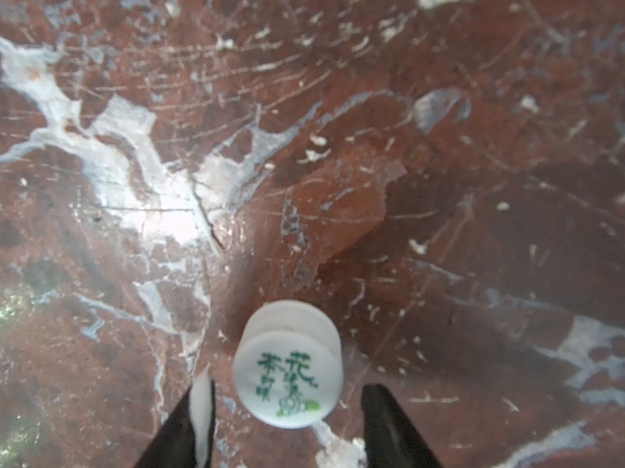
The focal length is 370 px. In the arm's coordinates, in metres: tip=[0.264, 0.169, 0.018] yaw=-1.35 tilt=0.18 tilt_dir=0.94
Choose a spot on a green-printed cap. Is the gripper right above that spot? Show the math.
Green-printed cap: pixel (286, 378)
Spot straight below the gripper: (287, 398)
Error right in the picture ≈ -0.001 m
Error up in the picture ≈ 0.006 m
Picture right, in the arm's axes = (cos(yaw), sin(yaw)) = (cos(-1.35), sin(-1.35)) = (0.219, -0.976)
Picture up, in the arm's axes = (-sin(yaw), cos(yaw)) = (0.976, 0.219)
Move = error right × picture right + error up × picture up = -0.001 × (0.219, -0.976) + 0.006 × (0.976, 0.219) = (0.006, 0.002) m
New position = tip + move = (0.264, 0.169) + (0.006, 0.002) = (0.270, 0.171) m
Length of the move = √(0.006² + 0.002²) = 0.006 m
Lined up (within 0.02 m)? 0.006 < 0.02, so yes
